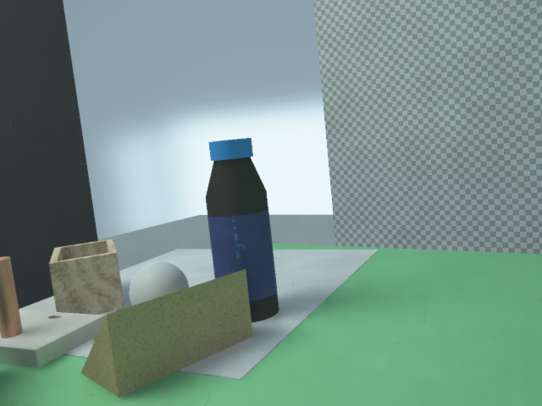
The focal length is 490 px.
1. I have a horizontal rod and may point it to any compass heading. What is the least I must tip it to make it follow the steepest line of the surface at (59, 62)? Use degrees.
about 90°
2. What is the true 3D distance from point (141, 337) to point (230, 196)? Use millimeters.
about 109 millimeters
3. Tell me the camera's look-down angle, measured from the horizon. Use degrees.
about 7°
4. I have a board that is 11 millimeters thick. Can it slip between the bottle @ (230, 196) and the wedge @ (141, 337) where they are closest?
no
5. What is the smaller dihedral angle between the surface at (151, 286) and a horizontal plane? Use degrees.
about 64°
